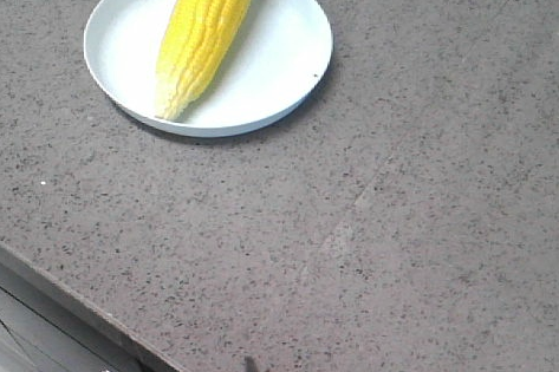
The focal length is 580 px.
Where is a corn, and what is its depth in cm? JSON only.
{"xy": [194, 41], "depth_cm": 40.1}
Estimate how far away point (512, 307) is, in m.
0.350
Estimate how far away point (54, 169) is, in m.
0.397
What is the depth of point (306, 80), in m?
0.430
